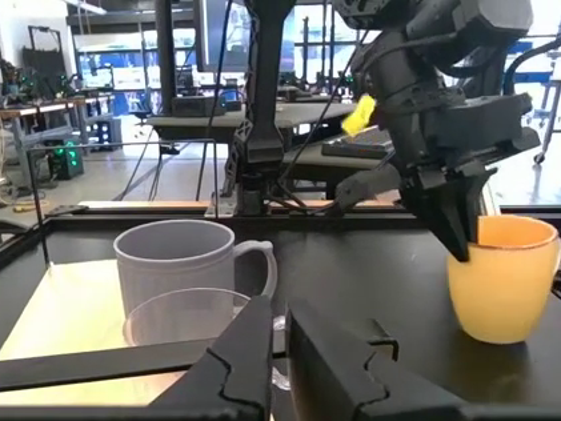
Input: right or left: to end up in the horizontal centre of the frame, which way does the orange mug move?
Output: left
Input: In the photo, does the orange mug lie right or left of the handle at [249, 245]?
Output: right
